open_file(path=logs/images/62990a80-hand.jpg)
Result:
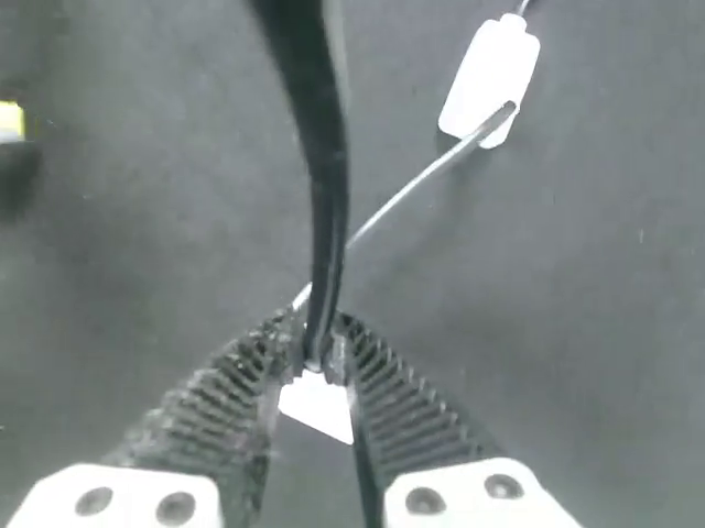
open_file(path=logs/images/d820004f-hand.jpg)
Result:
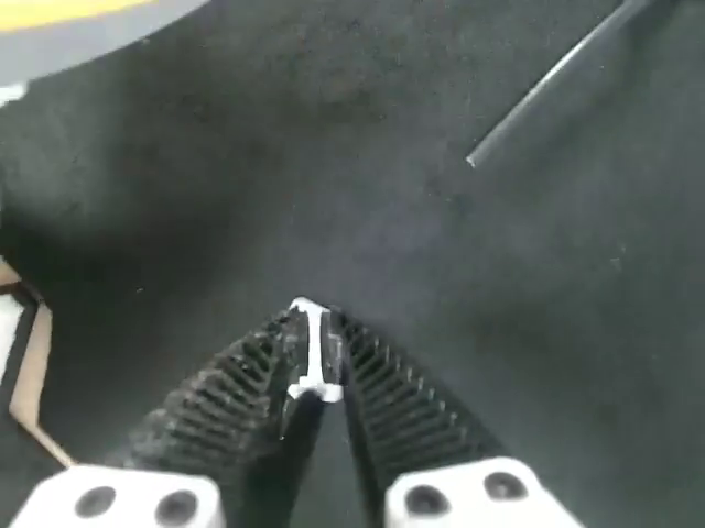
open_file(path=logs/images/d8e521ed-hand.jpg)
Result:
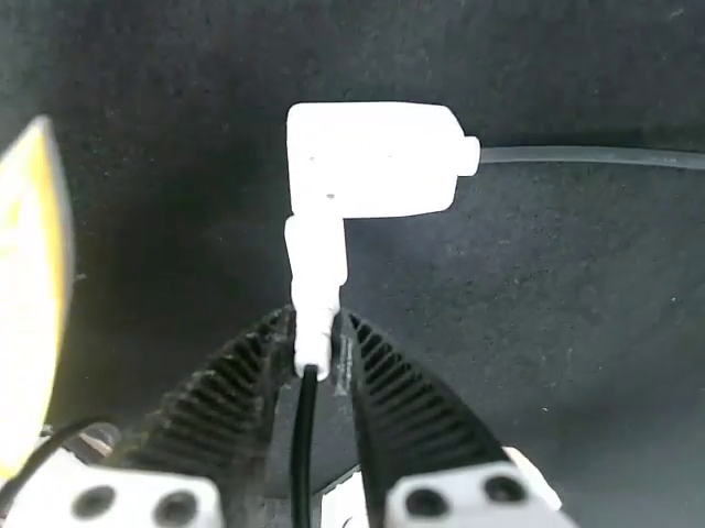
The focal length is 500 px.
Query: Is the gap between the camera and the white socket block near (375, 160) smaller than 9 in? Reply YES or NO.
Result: YES
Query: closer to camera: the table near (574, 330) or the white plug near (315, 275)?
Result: the white plug
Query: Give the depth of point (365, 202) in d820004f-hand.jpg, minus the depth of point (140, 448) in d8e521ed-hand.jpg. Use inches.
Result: 5.9 in
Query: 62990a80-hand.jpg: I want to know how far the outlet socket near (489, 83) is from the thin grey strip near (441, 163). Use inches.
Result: 1.7 in
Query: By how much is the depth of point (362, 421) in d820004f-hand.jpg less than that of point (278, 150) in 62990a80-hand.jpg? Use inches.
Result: 5.7 in
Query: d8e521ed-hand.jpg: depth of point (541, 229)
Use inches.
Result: 6.8 in
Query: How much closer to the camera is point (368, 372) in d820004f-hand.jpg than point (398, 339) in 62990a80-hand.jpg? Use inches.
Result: 5.8 in
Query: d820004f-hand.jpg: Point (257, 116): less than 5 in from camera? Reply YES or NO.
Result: NO
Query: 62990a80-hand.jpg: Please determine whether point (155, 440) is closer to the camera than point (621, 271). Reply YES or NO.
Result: YES
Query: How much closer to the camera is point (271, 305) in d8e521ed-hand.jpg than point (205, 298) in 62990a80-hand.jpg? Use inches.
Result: 1.9 in
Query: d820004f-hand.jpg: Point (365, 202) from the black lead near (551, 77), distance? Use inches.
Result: 3.9 in
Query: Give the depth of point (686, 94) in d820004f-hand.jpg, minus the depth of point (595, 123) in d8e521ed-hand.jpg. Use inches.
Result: 2.9 in
